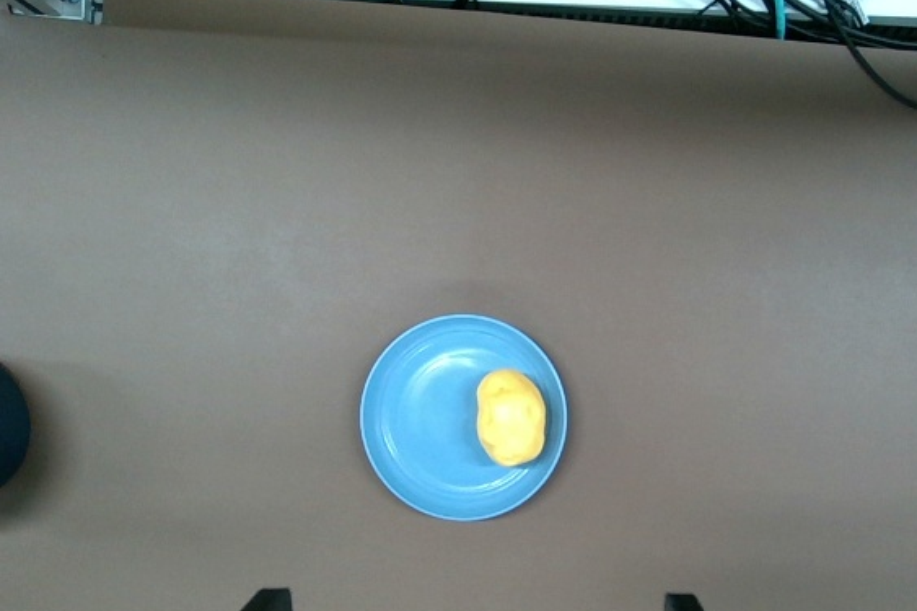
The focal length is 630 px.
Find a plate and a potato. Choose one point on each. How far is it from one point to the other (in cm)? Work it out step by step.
Plate: at (421, 422), depth: about 62.0 cm
Potato: at (510, 416), depth: about 53.2 cm
Offset in the image plane: about 9.1 cm
Depth offset = 62.0 - 53.2 = 8.8 cm
Total distance = sqrt(offset in the image plane^2 + depth offset^2) = sqrt(9.1^2 + 8.8^2) = 12.7 cm
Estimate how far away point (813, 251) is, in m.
0.617
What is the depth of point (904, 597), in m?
0.625
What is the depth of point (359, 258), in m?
0.622
